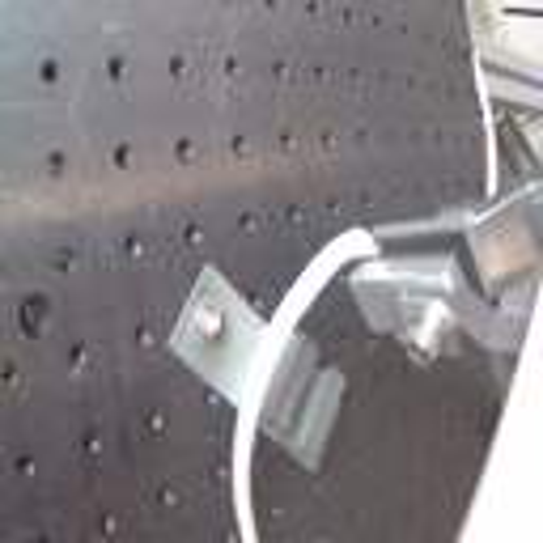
Camera distance of pixel (69, 137)?
13.8 cm
What is the depth separation between pixel (95, 184) and pixel (528, 53), the farther of the two?
62.1 cm
I want the one farther from the camera, pixel (163, 413) or pixel (61, 19).
pixel (163, 413)
How far back from the lens is pixel (354, 137)?
21.7 cm
Is pixel (417, 405) less than 13 cm away from where the picture was taken? Write 1 for yes and 0 for no.
0
Q: distance between pixel (163, 413) and pixel (95, 184)?
6.7 cm
What's the as-the-crow-flies distance from pixel (61, 19) to pixel (354, 137)?
14.2 cm
